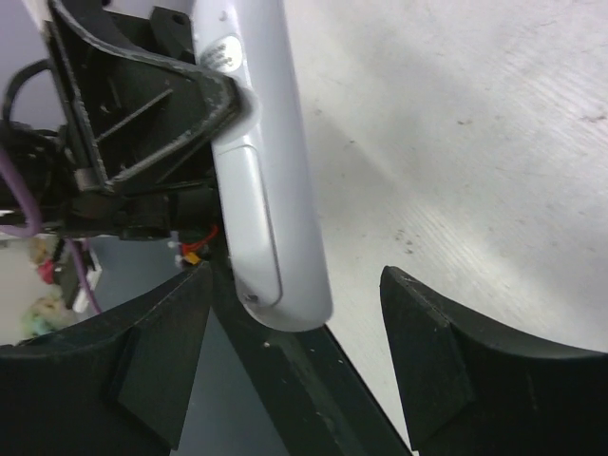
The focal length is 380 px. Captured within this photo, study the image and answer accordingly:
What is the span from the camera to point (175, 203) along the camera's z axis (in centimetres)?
41.4

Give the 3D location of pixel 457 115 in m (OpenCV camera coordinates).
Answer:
(0.119, -0.085, 0.285)

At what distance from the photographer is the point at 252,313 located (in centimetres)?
15.4

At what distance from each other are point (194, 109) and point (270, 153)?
36mm

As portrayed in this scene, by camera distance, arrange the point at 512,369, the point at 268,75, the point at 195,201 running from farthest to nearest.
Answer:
the point at 195,201 → the point at 268,75 → the point at 512,369

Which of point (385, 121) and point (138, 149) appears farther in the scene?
point (385, 121)

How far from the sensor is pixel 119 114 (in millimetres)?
179

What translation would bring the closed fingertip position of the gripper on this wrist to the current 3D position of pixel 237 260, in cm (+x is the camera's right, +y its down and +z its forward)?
(-2.3, -0.5, 0.2)

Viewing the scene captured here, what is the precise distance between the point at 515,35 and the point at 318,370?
0.328m

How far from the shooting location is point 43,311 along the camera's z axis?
8.959 feet

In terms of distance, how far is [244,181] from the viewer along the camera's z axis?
0.140 m

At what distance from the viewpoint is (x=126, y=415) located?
0.077 metres

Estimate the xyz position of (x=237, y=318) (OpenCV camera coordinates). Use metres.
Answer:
(-0.079, 0.112, 0.455)

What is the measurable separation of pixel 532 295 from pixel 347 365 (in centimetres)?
17.3

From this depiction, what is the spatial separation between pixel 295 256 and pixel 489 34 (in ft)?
0.798

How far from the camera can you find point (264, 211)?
136 mm

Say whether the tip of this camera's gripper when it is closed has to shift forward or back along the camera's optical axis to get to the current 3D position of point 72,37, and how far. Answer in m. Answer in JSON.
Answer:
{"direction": "forward", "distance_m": 0.024}

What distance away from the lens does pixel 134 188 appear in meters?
0.179

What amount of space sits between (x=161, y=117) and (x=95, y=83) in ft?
0.153

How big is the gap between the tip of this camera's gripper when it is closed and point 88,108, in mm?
123

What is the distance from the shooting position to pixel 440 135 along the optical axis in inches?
11.57

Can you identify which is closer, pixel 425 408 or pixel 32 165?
pixel 425 408

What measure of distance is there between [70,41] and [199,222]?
0.286m

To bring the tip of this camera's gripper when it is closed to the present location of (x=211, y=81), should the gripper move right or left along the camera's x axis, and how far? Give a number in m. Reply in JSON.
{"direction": "left", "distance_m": 0.029}

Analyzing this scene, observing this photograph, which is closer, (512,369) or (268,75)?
(512,369)

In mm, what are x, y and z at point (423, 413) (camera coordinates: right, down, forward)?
(32, 50, 99)

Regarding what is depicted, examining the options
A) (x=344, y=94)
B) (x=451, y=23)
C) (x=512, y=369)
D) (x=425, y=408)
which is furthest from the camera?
(x=344, y=94)
